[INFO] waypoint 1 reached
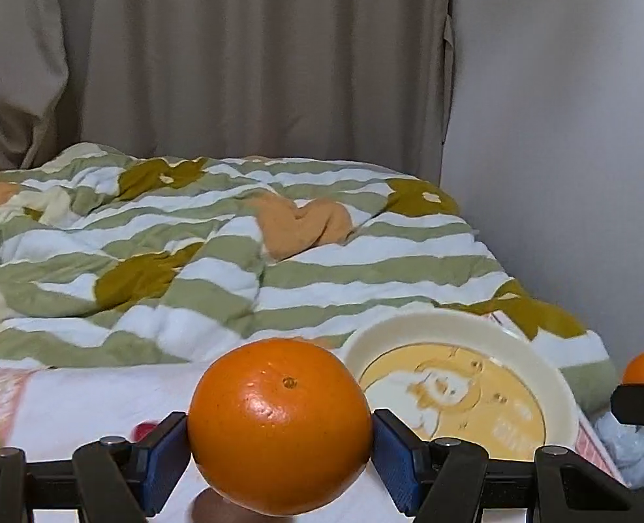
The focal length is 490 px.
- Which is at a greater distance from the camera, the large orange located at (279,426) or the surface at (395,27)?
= surface at (395,27)
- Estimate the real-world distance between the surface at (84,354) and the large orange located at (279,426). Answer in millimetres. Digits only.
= 591
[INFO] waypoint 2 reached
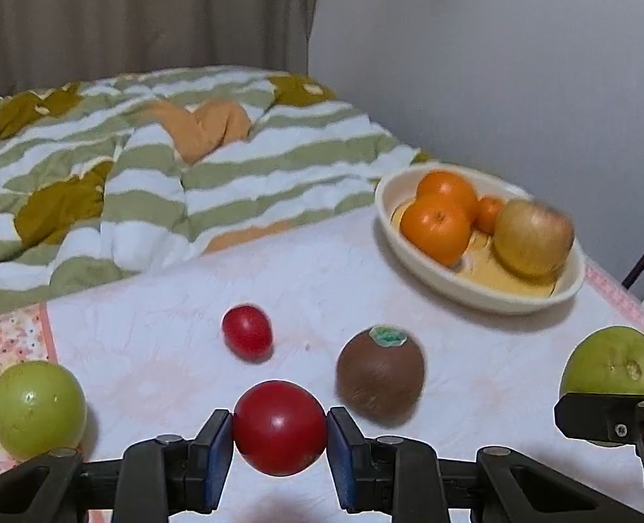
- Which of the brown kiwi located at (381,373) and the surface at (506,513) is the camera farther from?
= brown kiwi located at (381,373)
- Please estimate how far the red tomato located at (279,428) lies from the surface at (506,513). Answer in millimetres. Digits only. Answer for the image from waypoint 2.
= 79
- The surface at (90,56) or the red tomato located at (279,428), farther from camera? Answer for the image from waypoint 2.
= surface at (90,56)
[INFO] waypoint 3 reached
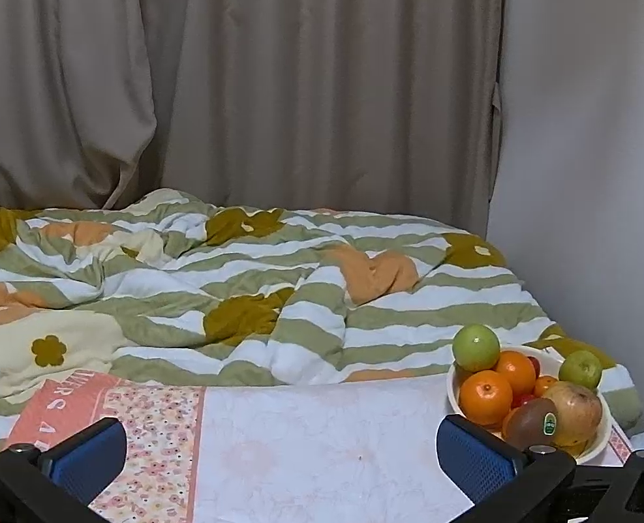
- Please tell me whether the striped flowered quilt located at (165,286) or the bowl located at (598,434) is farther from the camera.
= striped flowered quilt
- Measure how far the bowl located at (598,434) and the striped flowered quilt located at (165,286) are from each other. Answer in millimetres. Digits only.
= 853
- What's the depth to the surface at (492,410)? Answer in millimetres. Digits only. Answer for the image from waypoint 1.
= 374
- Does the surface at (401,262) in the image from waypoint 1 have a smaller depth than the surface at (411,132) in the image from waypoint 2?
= Yes.
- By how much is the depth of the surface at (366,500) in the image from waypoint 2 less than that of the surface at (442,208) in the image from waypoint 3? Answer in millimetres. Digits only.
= 1629
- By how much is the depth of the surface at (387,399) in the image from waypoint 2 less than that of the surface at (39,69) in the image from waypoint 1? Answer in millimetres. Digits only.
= 799
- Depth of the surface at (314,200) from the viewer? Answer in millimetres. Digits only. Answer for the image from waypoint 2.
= 730
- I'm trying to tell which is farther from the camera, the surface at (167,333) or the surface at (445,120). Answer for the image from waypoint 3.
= surface at (445,120)
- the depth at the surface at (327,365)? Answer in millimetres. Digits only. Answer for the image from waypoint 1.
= 142
